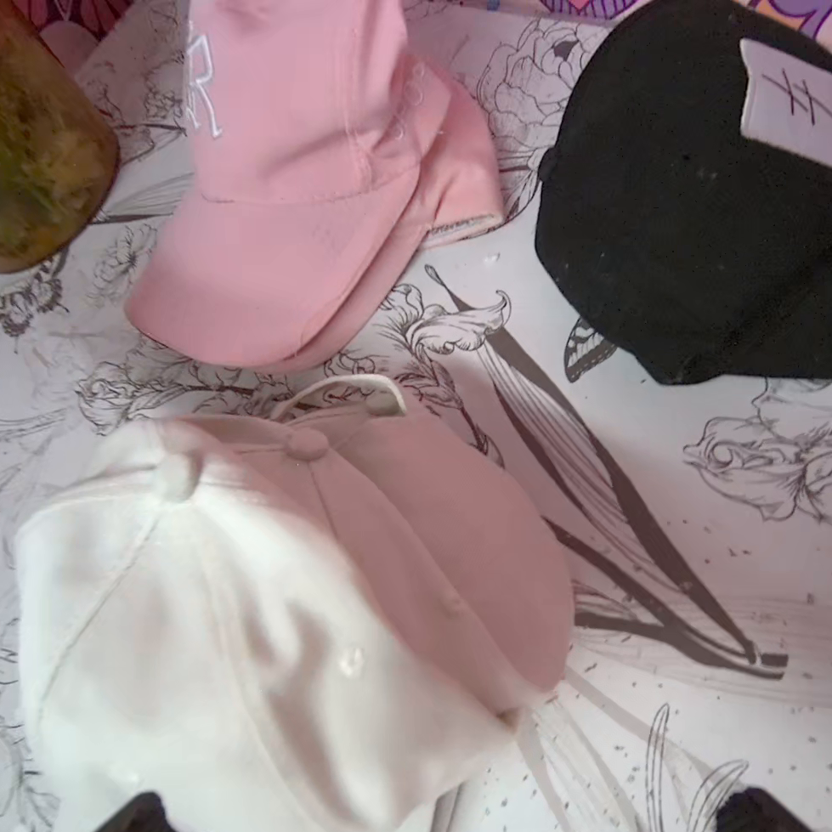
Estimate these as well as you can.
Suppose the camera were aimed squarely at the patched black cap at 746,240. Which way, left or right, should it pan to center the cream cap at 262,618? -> Left.
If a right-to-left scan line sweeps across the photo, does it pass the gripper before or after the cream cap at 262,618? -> Before.
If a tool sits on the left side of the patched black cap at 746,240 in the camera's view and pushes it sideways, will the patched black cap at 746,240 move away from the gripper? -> Yes.
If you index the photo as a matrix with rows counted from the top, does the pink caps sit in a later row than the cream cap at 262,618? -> No.
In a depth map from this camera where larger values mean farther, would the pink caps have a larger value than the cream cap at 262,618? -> Yes.
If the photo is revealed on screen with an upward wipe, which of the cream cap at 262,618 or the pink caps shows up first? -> The cream cap.
